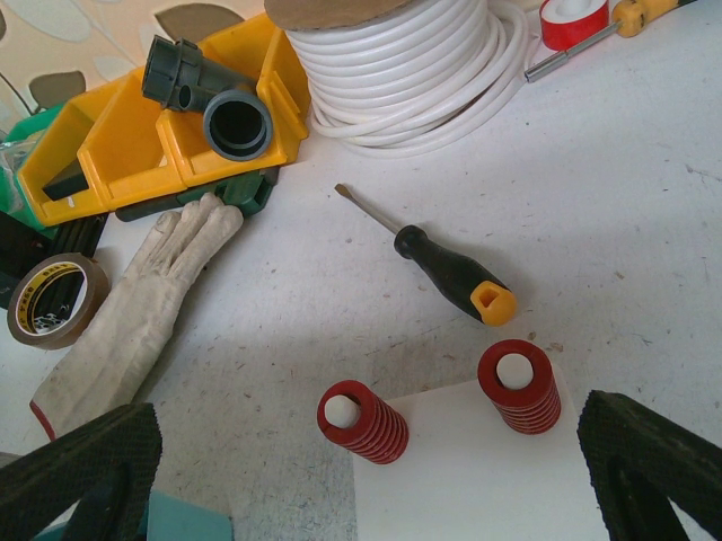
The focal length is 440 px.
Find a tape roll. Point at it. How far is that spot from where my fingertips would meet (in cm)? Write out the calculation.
Where the fingertips would meet: at (361, 419), depth ≈ 9.6 cm
Tape roll: at (59, 265), depth ≈ 45.2 cm
Forward = object depth - fingertip depth = 45.2 - 9.6 = 35.6 cm
Right of the fingertips ≈ -31.2 cm
Down from the fingertips ≈ -3.6 cm
Total distance = √(forward² + right² + down²) = √(35.6² + (-31.2)² + (-3.6)²) = 47.5 cm
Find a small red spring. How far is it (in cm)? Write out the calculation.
Pixel: (377, 436)
Opposite edges: (345, 447), (380, 400)
Span in the image = √((380 - 345)² + (447 - 400)²) = 59 px
Physical span ≈ 2.6 cm
Depth = focal length × physical span / span in the image = 440 × 2.6 / 59 = 19.4 cm
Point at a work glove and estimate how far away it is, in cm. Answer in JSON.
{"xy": [102, 372], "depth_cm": 36.4}
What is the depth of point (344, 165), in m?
0.396
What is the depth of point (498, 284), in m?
0.249
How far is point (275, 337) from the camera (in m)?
0.329
